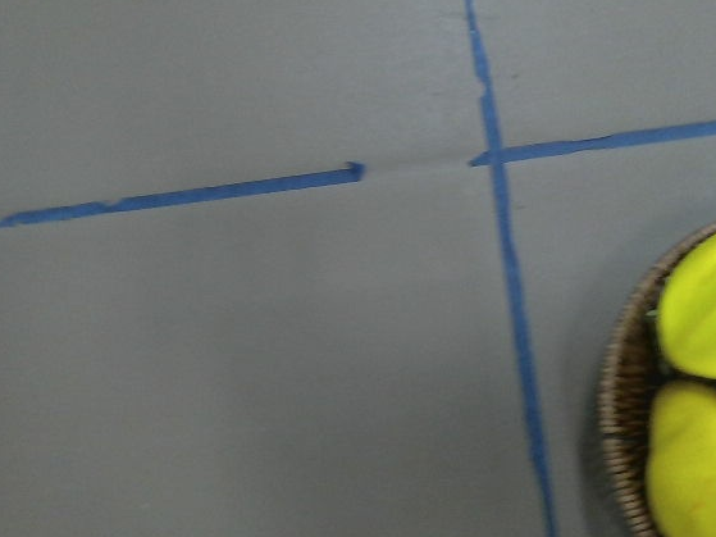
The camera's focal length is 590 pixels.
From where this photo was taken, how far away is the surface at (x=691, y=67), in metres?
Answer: 0.398
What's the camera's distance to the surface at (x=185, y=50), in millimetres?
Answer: 442
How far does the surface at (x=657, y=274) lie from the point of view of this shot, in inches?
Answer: 12.6
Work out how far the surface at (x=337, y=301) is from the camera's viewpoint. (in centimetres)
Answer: 37.7
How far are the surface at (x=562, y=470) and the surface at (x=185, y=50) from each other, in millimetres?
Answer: 385
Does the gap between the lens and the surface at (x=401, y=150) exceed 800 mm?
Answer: no
